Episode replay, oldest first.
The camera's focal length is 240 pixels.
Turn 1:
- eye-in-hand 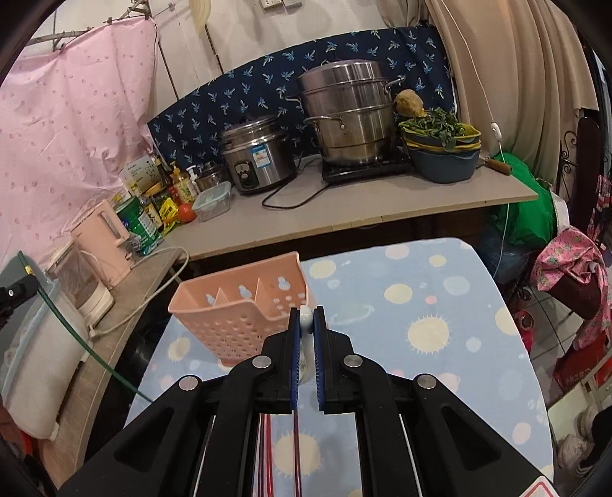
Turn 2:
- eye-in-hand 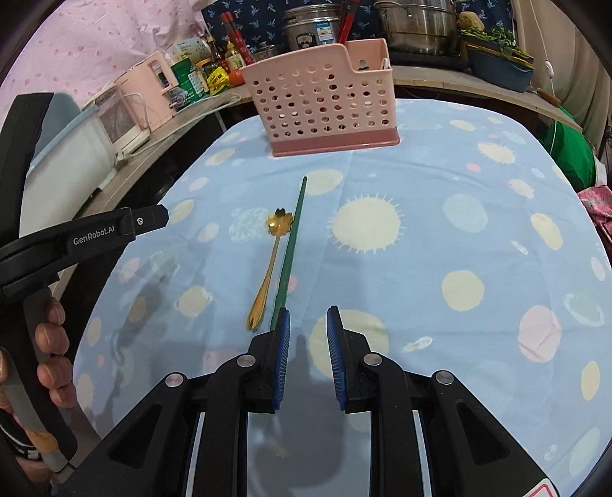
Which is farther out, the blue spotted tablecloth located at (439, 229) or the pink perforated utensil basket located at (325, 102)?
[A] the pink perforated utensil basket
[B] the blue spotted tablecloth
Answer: [A] the pink perforated utensil basket
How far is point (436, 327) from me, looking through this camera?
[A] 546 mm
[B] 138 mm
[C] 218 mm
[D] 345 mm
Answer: [B] 138 mm
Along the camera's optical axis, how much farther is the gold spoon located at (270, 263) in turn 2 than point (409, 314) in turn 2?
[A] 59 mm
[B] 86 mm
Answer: [A] 59 mm
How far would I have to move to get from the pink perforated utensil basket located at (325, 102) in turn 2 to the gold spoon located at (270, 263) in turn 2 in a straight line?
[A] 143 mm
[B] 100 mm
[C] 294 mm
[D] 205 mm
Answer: [D] 205 mm
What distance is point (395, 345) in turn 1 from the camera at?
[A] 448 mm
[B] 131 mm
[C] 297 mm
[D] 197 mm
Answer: [C] 297 mm
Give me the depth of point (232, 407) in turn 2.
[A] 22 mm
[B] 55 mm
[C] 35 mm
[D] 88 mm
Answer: [B] 55 mm
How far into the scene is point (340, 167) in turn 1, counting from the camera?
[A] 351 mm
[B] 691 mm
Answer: [B] 691 mm
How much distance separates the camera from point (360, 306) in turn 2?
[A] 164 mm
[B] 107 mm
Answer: [A] 164 mm
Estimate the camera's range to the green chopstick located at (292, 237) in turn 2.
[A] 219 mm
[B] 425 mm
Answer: [A] 219 mm
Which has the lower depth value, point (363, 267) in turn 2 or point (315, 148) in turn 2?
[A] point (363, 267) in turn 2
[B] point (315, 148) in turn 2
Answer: [A] point (363, 267) in turn 2
